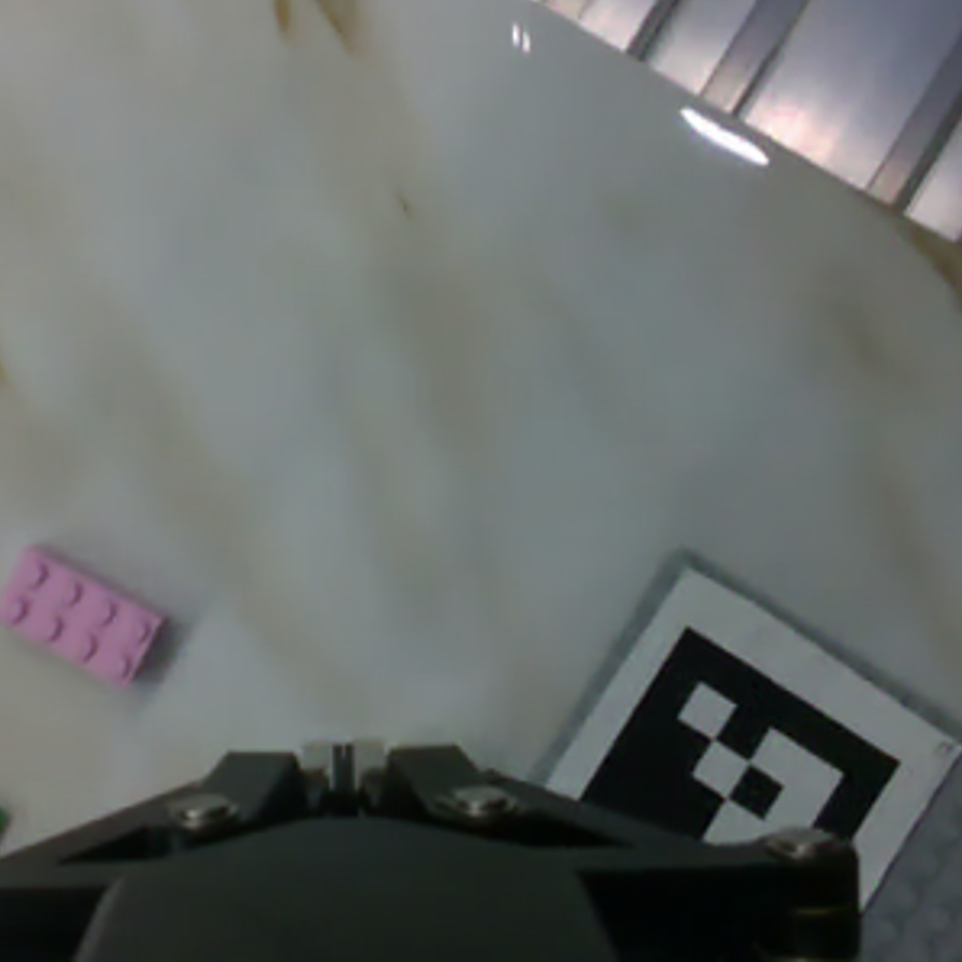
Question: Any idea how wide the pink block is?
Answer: 0.017m

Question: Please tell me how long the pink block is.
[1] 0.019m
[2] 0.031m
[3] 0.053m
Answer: [2]

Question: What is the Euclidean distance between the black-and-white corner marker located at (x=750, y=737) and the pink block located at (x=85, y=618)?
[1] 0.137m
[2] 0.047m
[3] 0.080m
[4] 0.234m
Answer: [1]

